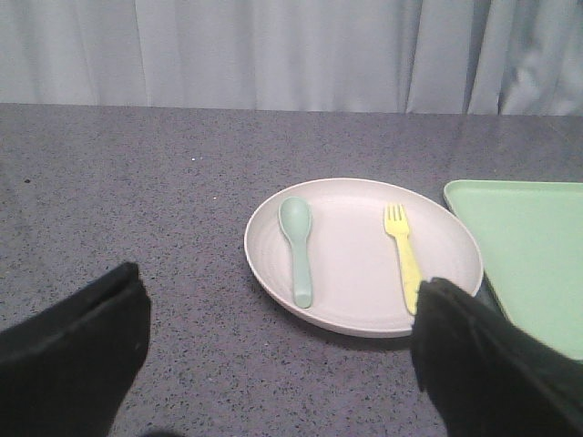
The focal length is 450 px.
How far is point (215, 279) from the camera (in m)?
0.425
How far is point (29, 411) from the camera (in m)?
0.069
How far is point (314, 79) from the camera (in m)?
0.742
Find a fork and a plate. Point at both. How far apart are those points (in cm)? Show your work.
Fork: at (395, 218), depth ≈ 49.6 cm
Plate: at (359, 302), depth ≈ 40.5 cm
Difference in the image plane ≈ 9.0 cm
Depth difference = 49.6 - 40.5 = 9.1 cm
Straight-line distance = sqrt(difference in the image plane^2 + depth difference^2) = sqrt(9.0^2 + 9.1^2) = 12.8 cm
